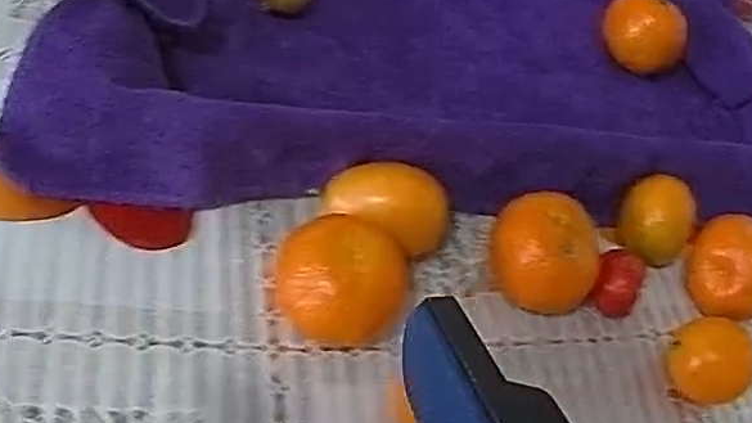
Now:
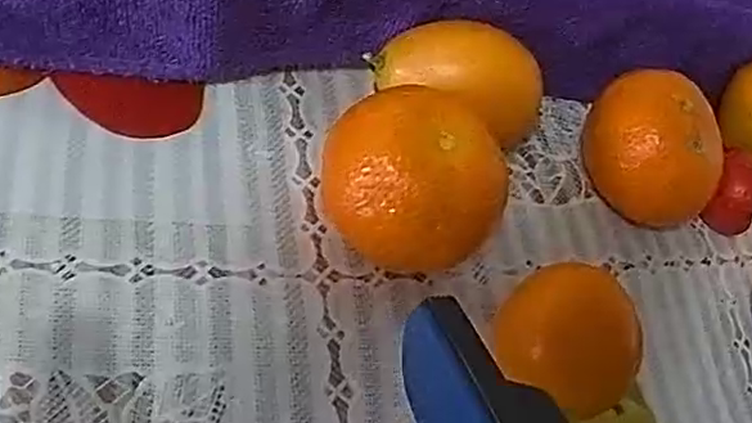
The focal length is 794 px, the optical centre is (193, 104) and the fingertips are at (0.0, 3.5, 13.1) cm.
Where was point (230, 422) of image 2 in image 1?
out of view
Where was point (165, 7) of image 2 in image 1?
[166, 157]
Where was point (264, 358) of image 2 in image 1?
[229, 402]
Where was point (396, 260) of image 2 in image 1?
[326, 338]
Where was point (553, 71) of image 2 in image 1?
[460, 196]
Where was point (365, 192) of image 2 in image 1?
[299, 290]
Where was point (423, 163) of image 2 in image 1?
[338, 271]
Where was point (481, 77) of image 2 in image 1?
[396, 205]
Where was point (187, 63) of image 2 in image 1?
[182, 196]
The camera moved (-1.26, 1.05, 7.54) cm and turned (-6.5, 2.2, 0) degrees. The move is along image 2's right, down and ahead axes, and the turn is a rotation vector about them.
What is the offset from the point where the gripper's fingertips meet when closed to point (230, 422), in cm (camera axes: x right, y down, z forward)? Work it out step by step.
In image 1: out of view, so can't triangulate
Estimated depth ≈ 14.3 cm
Right of the camera ≈ 0.7 cm
Down from the camera ≈ 6.1 cm
Offset = (right, down, depth) − fingertips = (0.7, 6.1, 14.3) − (0.0, 3.5, 13.1) = (0.7, 2.6, 1.2) cm
Is that point where the fingertips would close? no
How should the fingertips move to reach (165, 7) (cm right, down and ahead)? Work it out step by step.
In image 1: (166, 157)
Lens distortion: small
Without the rotation = (166, 157) rotated by (6.5, -2.2, 0) degrees = (135, 67)
Shift in y = 67 − 7 = 60 px
Pixels from centre = 67 − 104 = -37 px
Depth = (focal length × move down − pixels from centre × move ahead) / shift = (794 × 1.05 − (-37) × 7.54) / 60 = (833.7 − (-278.98)) / 60 = 1112.68 / 60 = 18.5 cm
Right of the camera = (x − centre x) × depth / focal length = (165 − 193) × 18.5 / 794 = -0.7 cm
Down from the camera = (y − centre y) × depth / focal length = (7 − 104) × 18.5 / 794 = -2.3 cm
Offset = (right, down, depth) − fingertips = (-0.7, -2.3, 18.5) − (0.0, 3.5, 13.1) = (-0.7, -5.8, 5.4) cm
Is that point where the fingertips would close? no
